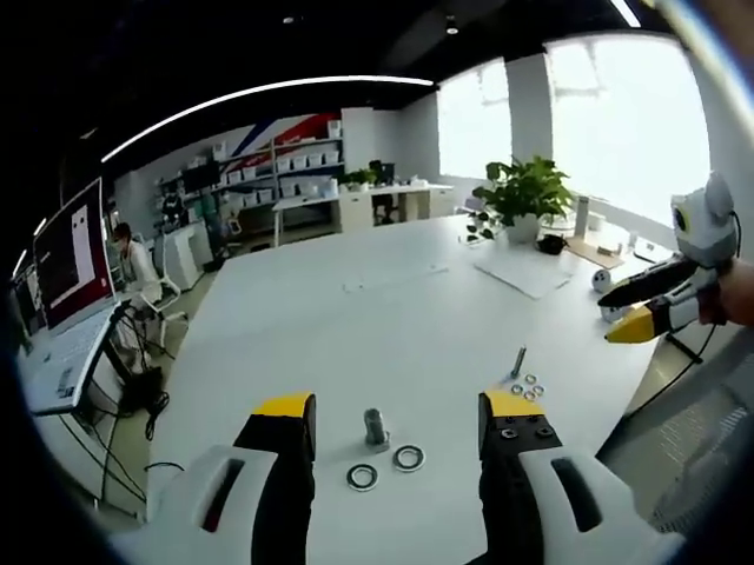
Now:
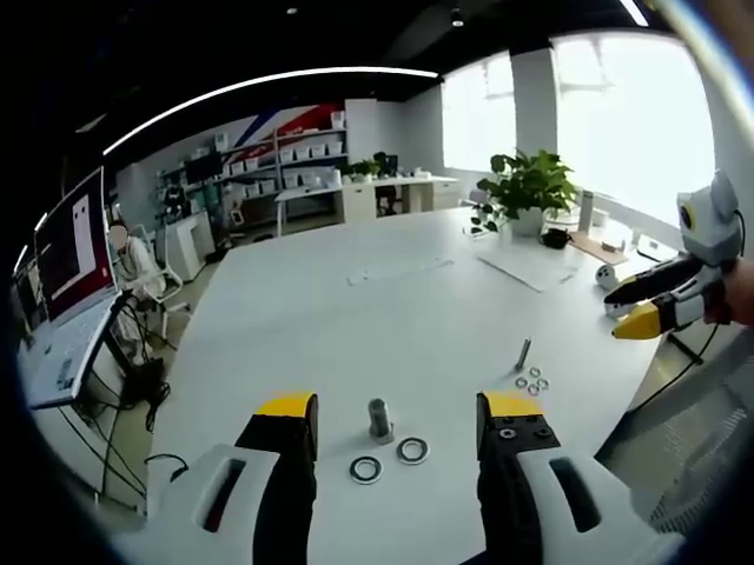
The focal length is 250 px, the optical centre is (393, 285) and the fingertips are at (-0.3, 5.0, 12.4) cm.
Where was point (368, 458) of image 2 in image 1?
[364, 465]
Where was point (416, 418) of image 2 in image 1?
[411, 427]
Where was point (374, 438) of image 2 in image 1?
[370, 446]
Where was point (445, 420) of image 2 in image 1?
[442, 428]
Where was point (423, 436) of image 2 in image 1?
[419, 444]
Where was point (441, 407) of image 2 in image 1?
[436, 415]
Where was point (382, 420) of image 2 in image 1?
[378, 429]
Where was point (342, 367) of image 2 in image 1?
[338, 376]
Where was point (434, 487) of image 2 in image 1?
[430, 493]
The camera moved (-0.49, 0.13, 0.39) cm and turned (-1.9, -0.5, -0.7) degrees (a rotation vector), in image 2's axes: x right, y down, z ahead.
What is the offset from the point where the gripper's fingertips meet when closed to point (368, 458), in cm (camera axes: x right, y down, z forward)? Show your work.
Match in image 1: (364, 465)
Lens distortion: too large to triangulate
Depth ≈ 23.5 cm
Right of the camera ≈ -2.9 cm
Down from the camera ≈ 19.8 cm
From the fingertips = (right, down, depth) - fingertips = (-2.9, 19.8, 23.5) - (-0.3, 5.0, 12.4) = (-2.6, 14.8, 11.1) cm
Between the fingers? no
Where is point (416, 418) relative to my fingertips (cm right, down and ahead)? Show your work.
Match in image 1: (411, 427)
Lens distortion: too large to triangulate
Depth ≈ 28.3 cm
Right of the camera ≈ 2.9 cm
Down from the camera ≈ 16.8 cm
From the fingertips = (right, down, depth) - fingertips = (2.9, 16.8, 28.3) - (-0.3, 5.0, 12.4) = (3.2, 11.8, 15.9) cm
Between the fingers? no
